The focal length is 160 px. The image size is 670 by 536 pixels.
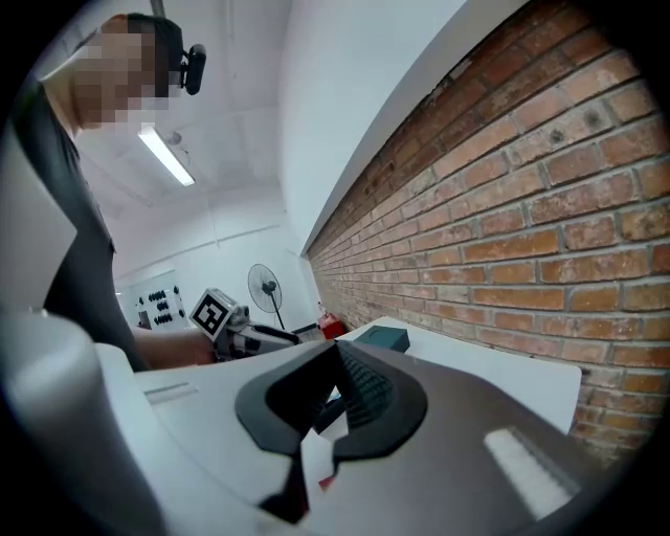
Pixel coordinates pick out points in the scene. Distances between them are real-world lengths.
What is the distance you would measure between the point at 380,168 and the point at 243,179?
10.237 ft

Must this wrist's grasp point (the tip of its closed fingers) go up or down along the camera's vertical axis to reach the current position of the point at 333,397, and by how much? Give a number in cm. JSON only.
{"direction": "down", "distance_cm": 26.8}

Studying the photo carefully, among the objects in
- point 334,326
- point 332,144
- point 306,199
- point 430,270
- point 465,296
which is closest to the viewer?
point 465,296

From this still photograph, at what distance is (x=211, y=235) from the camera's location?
2496 mm

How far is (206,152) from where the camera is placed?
1652mm

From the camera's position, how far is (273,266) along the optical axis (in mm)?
2809

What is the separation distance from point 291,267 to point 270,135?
2.213m

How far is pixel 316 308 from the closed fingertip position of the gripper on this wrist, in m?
2.944

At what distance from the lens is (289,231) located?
115.33 inches

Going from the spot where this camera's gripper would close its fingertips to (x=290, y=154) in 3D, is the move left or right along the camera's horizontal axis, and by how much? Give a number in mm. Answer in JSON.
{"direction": "left", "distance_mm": 451}

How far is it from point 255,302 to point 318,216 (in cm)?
231.6

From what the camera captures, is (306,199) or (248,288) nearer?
(306,199)

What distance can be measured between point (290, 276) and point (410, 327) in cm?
256.2

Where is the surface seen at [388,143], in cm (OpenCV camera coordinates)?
(18.3, -43.3, 46.9)

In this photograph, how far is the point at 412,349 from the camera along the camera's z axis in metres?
0.466

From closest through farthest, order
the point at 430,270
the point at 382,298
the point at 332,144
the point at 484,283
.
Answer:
the point at 484,283 → the point at 430,270 → the point at 332,144 → the point at 382,298

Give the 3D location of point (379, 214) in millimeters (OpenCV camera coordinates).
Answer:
(181, -220, 651)

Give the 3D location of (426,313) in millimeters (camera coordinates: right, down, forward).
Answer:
(332, 181, 531)

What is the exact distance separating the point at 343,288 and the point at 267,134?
2.358m

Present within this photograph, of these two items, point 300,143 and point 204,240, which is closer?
point 300,143

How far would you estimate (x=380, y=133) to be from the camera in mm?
377

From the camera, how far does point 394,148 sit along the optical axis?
456mm

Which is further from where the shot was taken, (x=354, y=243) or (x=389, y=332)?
(x=354, y=243)

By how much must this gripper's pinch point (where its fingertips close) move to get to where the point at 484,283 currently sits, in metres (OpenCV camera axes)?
(0.377, -0.007, 0.206)

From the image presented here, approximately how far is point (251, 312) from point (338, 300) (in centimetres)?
192.1

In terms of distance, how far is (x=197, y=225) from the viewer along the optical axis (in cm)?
240.7

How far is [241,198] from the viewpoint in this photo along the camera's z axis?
2.693 meters
